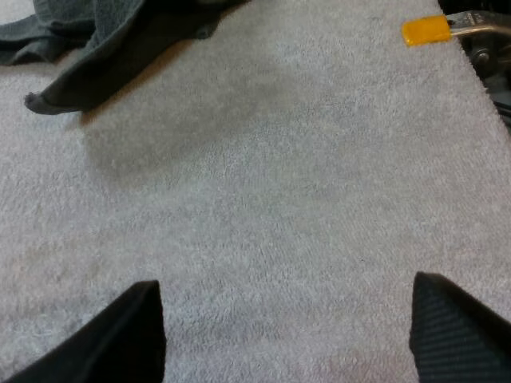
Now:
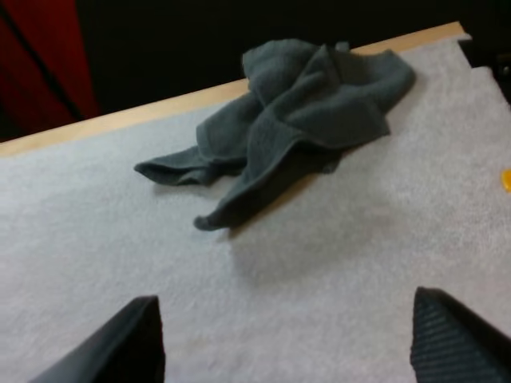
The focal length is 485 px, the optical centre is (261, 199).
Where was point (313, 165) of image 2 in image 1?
[184, 28]
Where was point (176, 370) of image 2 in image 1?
[14, 287]
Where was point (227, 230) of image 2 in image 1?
[78, 114]
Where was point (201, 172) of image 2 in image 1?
[42, 44]
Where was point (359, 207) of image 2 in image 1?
[241, 75]
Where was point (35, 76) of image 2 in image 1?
out of view
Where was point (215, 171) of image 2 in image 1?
[61, 42]
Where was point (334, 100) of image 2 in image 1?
out of view
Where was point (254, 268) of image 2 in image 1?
[113, 157]
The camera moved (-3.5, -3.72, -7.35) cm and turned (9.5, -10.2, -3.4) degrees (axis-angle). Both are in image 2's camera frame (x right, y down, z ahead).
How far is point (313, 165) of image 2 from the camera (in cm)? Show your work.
Same point in image 1: (184, 28)
Lens distortion: small
With the camera's turn undone = (184, 28) rotated by (-9.5, 10.2, 3.4) degrees = (280, 114)
Disparity in y = 114 − 165 = -51 px
Pixels from centre = 114 − 199 = -85 px
Depth = (focal length × move down − pixels from centre × move ahead) / disparity = (485 × (-3.72) − (-85) × (-7.35)) / (-51) = (-1804.2 − 624.75) / (-51) = -2428.95 / (-51) = 47.6 cm
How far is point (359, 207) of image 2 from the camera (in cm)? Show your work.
Same point in image 1: (241, 75)
Lens distortion: small
With the camera's turn undone = (241, 75) rotated by (-9.5, 10.2, 3.4) degrees = (332, 159)
Disparity in y = 159 − 207 = -48 px
Pixels from centre = 159 − 199 = -40 px
Depth = (focal length × move down − pixels from centre × move ahead) / disparity = (485 × (-3.72) − (-40) × (-7.35)) / (-48) = (-1804.2 − 294) / (-48) = -2098.2 / (-48) = 43.7 cm
